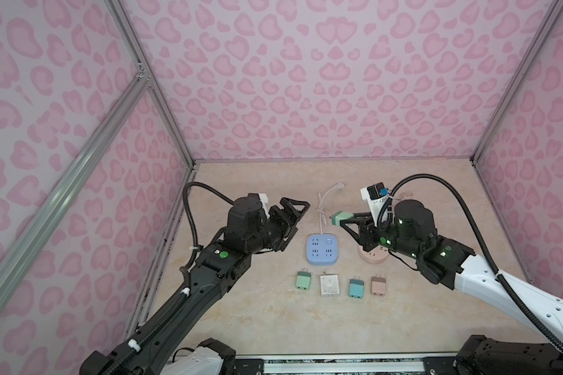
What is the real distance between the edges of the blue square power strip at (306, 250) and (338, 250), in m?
0.10
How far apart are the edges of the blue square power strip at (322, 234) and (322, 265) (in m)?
0.10
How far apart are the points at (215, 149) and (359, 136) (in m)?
0.59
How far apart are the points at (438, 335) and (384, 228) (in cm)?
40.6
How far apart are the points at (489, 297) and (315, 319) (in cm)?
49.3
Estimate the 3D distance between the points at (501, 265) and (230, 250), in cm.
83.3
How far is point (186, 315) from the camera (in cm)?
46.5
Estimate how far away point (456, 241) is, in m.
0.58
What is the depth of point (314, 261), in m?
0.93
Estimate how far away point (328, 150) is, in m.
1.24
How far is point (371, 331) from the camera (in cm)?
82.2
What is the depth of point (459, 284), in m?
0.52
